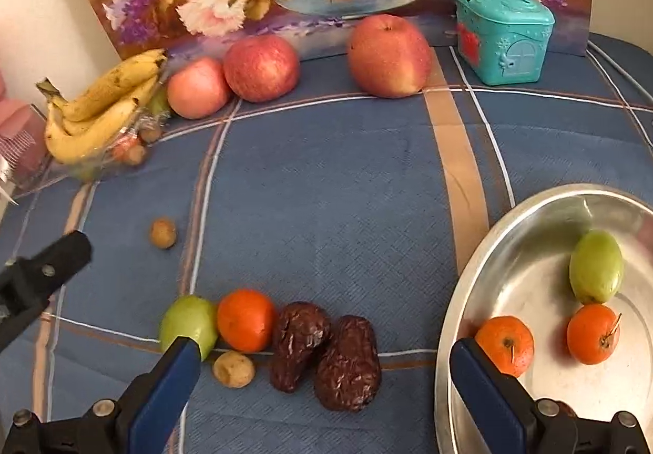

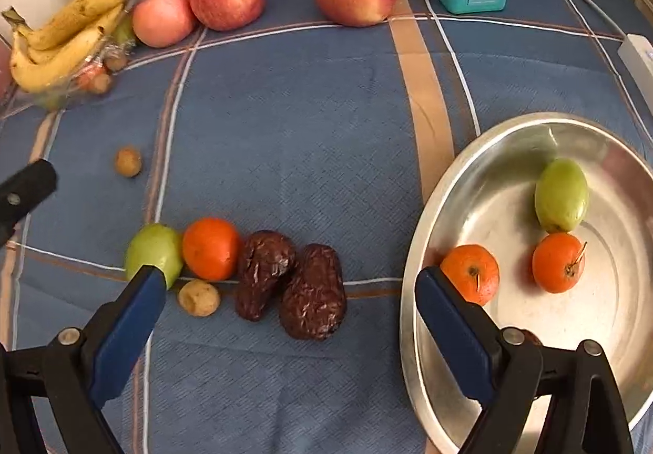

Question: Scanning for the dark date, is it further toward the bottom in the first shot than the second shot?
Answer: Yes.

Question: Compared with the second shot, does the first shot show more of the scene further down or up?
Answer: Up.

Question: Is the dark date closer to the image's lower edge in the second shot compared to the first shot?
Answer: No.

